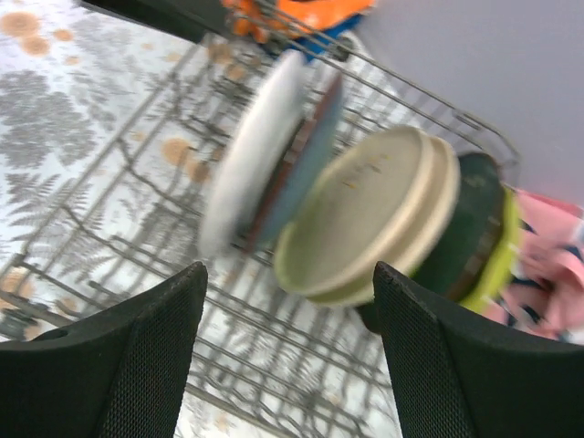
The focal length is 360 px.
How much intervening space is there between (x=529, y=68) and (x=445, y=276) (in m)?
0.323

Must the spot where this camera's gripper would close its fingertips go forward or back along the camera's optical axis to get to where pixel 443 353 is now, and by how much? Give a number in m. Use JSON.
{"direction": "back", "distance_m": 0.070}

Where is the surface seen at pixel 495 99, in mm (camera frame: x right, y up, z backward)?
(277, 167, -483)

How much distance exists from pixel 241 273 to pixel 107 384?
0.357 m

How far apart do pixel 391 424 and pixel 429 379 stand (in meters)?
0.377

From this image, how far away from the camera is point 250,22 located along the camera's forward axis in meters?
0.509

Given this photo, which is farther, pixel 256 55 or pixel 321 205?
pixel 256 55

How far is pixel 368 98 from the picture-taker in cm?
57.1

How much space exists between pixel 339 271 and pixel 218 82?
36.0cm

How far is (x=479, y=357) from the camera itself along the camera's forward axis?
0.210ft

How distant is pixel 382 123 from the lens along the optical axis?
0.560m

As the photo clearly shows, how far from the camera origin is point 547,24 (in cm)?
39.7

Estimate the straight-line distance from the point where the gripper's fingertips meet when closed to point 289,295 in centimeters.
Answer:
28.9

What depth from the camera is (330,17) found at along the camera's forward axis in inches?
21.69

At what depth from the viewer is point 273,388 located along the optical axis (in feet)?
1.276

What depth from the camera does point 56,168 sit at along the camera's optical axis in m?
0.422

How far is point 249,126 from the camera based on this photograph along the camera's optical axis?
0.258 m

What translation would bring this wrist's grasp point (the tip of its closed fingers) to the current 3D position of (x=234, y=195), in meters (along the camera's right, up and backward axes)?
(-0.043, 0.040, -0.129)

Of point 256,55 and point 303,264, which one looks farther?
point 256,55

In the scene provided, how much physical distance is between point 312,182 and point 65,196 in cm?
29.7

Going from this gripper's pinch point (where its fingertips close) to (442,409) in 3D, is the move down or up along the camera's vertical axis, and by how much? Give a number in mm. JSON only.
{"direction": "down", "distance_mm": 23}

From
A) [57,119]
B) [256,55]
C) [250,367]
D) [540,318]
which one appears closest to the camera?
[250,367]

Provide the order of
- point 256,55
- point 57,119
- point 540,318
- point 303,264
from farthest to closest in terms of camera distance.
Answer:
point 256,55 → point 57,119 → point 540,318 → point 303,264

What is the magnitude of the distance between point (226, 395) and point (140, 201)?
0.800ft

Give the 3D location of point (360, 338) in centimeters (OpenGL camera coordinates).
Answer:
(8.3, -13.9, -43.3)

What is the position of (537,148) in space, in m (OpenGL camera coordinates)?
(0.319, 0.097, -0.462)
